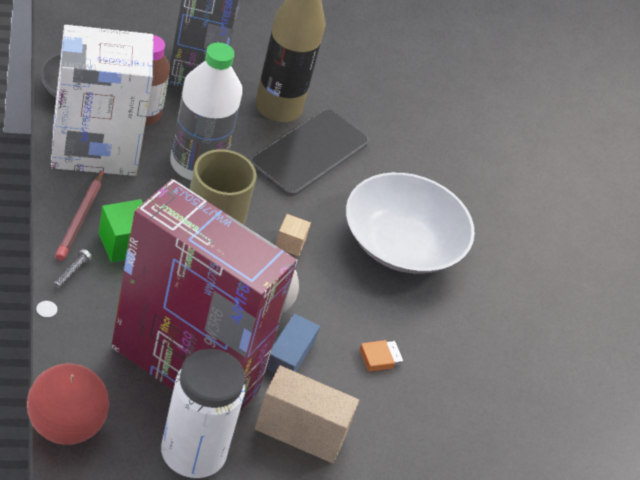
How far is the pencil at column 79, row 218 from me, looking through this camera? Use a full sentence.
The distance between the lens and the pencil at column 79, row 218 is 171 cm.
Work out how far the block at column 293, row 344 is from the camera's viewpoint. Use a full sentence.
The distance from the camera to the block at column 293, row 344 comes out to 163 cm.
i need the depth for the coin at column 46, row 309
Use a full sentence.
Measured from the camera, the coin at column 46, row 309 is 163 cm away.
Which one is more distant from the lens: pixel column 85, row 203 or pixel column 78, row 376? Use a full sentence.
In terms of distance to the camera, between pixel column 85, row 203 and pixel column 78, row 376 the larger belongs to pixel column 85, row 203.
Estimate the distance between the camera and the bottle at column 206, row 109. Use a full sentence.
Along the camera's viewing axis, the bottle at column 206, row 109 is 171 cm out.
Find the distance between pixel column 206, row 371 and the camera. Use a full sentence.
From the viewpoint of this photo, pixel column 206, row 371 is 145 cm away.
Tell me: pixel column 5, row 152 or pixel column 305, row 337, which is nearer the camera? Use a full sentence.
Looking at pixel column 5, row 152 and pixel column 305, row 337, the camera sits closer to pixel column 305, row 337.
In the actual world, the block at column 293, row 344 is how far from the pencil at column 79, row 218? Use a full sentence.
As the crow flies, the block at column 293, row 344 to the pencil at column 79, row 218 is 28 cm.
